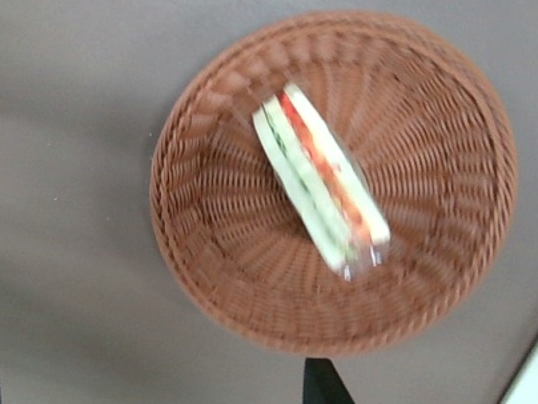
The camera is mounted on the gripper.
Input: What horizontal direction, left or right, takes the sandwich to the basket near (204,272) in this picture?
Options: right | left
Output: left
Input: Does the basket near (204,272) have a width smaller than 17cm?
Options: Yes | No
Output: No
